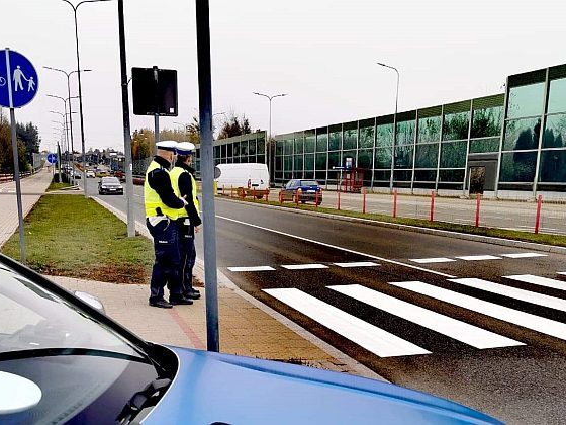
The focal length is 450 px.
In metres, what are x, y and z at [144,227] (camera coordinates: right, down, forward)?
(-4.29, 0.45, 14.07)

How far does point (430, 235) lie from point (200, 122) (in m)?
11.4

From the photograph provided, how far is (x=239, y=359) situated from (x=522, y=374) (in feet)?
10.7

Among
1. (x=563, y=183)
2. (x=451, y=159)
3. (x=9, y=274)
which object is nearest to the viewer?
(x=9, y=274)

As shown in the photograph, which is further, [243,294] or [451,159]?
[451,159]

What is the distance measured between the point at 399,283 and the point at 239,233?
710 cm

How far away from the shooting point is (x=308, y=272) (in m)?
8.26

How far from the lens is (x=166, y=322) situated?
16.2 ft

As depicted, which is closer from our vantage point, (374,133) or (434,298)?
(434,298)

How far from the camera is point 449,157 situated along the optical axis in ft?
119

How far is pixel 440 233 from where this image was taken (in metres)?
13.5

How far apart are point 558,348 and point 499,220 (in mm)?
14439

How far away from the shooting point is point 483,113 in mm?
33524

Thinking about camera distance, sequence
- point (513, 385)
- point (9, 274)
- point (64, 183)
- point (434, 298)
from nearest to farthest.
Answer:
1. point (9, 274)
2. point (513, 385)
3. point (434, 298)
4. point (64, 183)

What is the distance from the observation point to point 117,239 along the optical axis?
11.1 m

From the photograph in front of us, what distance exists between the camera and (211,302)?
347 cm

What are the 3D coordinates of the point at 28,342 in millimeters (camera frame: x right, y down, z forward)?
(-876, 448, 1575)

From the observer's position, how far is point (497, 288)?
23.1ft

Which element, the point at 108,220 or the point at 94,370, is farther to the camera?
the point at 108,220

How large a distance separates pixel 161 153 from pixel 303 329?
2.70 meters

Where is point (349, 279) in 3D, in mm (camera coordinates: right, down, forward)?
(1118, 1134, 7666)

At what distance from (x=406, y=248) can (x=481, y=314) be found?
5.31 m

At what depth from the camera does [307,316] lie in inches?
224
